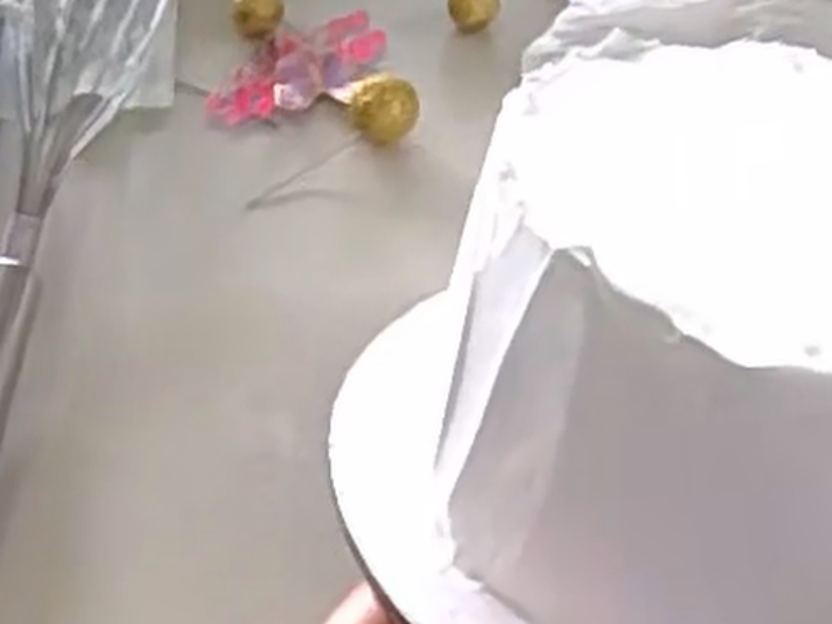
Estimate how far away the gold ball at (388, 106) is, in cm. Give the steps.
Edge pixels: (383, 73), (384, 147)
Physical span ≈ 2.5 cm
Apparent span = √((384 - 383)² + (147 - 73)²) = 74 px
Focal length ≈ 1330 px
Depth = focal length × physical span / apparent span = 1330 × 2.5 / 74 = 44.9 cm
